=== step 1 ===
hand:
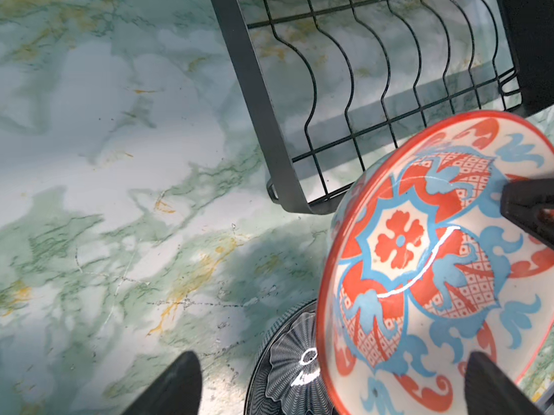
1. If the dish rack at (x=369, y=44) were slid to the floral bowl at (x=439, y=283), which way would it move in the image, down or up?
down
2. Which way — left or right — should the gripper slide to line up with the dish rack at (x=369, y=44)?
right
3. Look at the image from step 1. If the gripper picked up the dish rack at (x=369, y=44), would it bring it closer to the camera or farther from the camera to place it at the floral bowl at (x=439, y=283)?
closer
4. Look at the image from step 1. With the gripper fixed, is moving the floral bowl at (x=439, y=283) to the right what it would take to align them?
no
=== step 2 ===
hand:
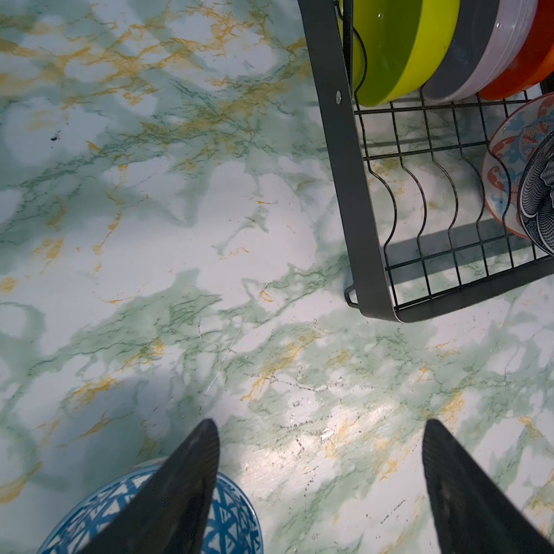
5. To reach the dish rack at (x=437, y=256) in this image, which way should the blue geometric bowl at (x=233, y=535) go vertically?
up
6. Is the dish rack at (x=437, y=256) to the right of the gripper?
yes
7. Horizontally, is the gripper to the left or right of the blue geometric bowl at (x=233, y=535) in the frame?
right
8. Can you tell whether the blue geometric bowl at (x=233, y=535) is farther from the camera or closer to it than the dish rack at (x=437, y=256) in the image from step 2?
closer
